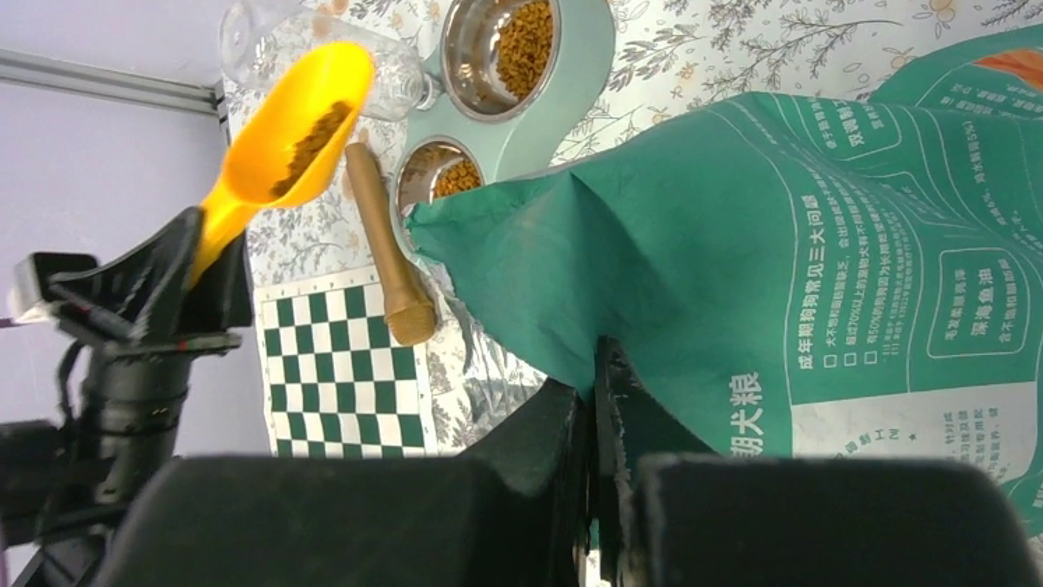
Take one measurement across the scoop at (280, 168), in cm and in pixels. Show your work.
Real size ≈ 6.3 cm
Opposite edges: (237, 135), (316, 195)
Size in pixels = √((316 - 237)² + (195 - 135)²) = 99 px
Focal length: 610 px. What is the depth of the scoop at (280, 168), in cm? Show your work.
Depth = focal length × real size / size in pixels = 610 × 6.3 / 99 = 38.8 cm
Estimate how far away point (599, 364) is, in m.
0.124
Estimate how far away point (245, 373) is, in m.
0.863
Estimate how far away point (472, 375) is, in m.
0.613
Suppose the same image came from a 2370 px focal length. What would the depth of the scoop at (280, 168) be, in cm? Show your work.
Depth = focal length × real size / size in pixels = 2370 × 6.3 / 99 = 150.8 cm
